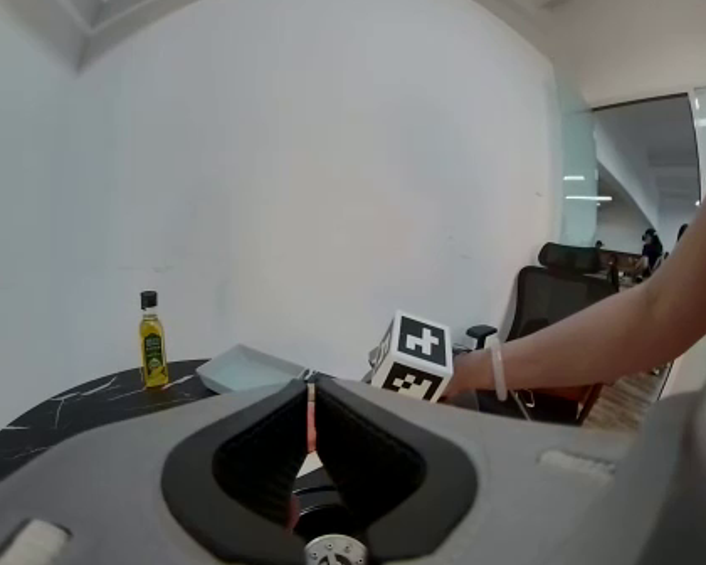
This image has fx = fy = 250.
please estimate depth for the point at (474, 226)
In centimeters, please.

about 121.1cm

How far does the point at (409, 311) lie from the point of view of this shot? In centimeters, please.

about 114.4cm

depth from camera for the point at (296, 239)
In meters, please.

about 0.870m

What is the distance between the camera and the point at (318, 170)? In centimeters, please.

about 84.3cm

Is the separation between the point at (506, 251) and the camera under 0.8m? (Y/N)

N

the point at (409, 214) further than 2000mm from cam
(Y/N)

N

